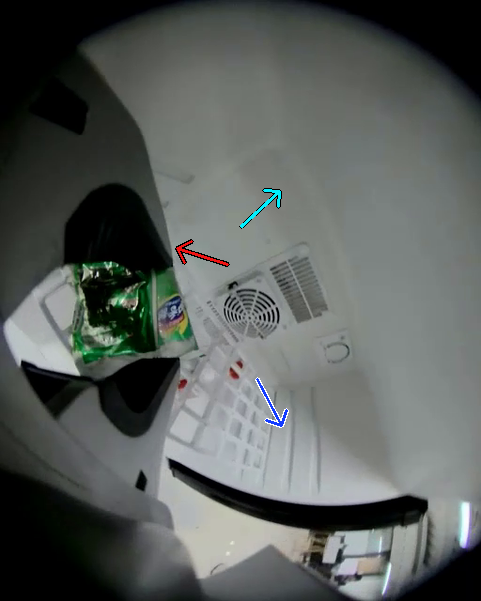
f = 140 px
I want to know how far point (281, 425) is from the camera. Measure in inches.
Its depth is about 7.5 inches.
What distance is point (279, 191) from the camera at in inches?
Maybe 4.4 inches.
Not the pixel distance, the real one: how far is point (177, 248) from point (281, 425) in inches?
They're about 12.1 inches apart.
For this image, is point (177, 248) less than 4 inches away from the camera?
No
